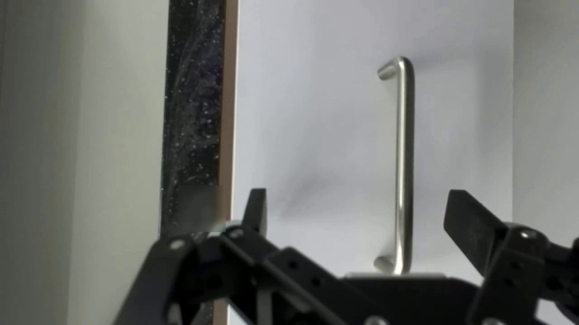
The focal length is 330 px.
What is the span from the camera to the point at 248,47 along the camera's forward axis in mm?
174

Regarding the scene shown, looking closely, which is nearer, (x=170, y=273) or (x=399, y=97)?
(x=170, y=273)

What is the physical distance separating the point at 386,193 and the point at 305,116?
2.41 inches

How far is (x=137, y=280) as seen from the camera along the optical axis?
92 mm

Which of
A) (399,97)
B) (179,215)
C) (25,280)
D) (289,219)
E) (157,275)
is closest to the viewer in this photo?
(157,275)

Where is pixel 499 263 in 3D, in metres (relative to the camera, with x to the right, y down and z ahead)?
(0.057, 0.028, 0.092)

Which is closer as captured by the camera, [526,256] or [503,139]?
[526,256]

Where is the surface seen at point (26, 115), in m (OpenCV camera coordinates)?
(-0.615, -0.112, 0.767)

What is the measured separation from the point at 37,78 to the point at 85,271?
1.526ft

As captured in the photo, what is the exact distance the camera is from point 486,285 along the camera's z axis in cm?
8.3

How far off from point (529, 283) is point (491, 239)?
4.2cm

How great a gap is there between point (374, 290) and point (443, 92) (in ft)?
0.458

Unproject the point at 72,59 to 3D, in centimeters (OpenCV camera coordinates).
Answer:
(-52.2, -24.8, 78.8)

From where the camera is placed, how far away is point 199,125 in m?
0.233

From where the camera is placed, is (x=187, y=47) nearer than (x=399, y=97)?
No

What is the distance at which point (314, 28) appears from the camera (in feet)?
0.595

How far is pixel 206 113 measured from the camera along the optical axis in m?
0.234

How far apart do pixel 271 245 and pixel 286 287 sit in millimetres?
23

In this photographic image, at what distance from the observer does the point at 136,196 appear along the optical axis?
0.799m

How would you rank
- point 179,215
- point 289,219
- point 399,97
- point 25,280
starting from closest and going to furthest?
point 399,97
point 289,219
point 179,215
point 25,280

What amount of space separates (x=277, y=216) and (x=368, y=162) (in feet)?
0.189

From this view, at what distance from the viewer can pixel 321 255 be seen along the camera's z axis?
17.5 cm

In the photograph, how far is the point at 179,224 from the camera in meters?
0.228
